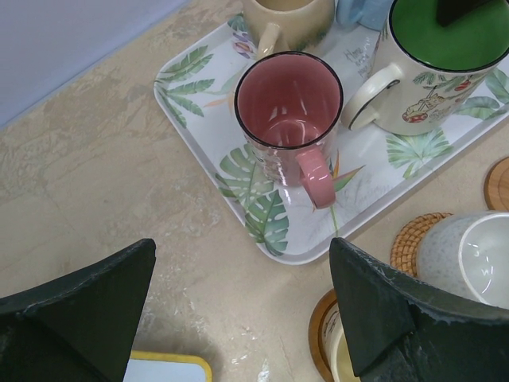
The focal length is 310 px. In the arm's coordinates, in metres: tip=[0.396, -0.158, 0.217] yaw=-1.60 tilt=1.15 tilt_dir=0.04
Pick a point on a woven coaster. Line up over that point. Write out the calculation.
Woven coaster: at (403, 252)
Going straight down, the gripper lands at: (275, 273)
Gap right in the picture ~ 0.134 m
Gap up in the picture ~ 0.019 m
Picture right, in the arm's axes = (cos(yaw), sin(yaw)) = (cos(-1.60), sin(-1.60)) = (-0.029, -1.000)
Picture up, in the arm's axes = (-sin(yaw), cos(yaw)) = (1.000, -0.029)
Move = gap right * picture right + gap up * picture up = 0.134 * (-0.029, -1.000) + 0.019 * (1.000, -0.029) = (0.015, -0.135) m
Goal = tip + move = (0.396, -0.158) + (0.015, -0.135) = (0.411, -0.293) m
Distance to move = sqrt(0.015**2 + (-0.135)**2) = 0.136 m
Lined up before moving (within 0.02 m)? 0.136 >= 0.02, so no
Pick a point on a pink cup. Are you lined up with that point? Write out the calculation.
Pink cup: at (289, 95)
Going straight down, the gripper lands at: (275, 273)
Gap right in the picture ~ 0.023 m
Gap up in the picture ~ 0.162 m
Picture right, in the arm's axes = (cos(yaw), sin(yaw)) = (cos(-1.60), sin(-1.60)) = (-0.029, -1.000)
Picture up, in the arm's axes = (-sin(yaw), cos(yaw)) = (1.000, -0.029)
Move = gap right * picture right + gap up * picture up = 0.023 * (-0.029, -1.000) + 0.162 * (1.000, -0.029) = (0.161, -0.028) m
Goal = tip + move = (0.396, -0.158) + (0.161, -0.028) = (0.557, -0.186) m
Distance to move = sqrt(0.161**2 + (-0.028)**2) = 0.163 m
Lined up (within 0.02 m)? 0.163 >= 0.02, so no
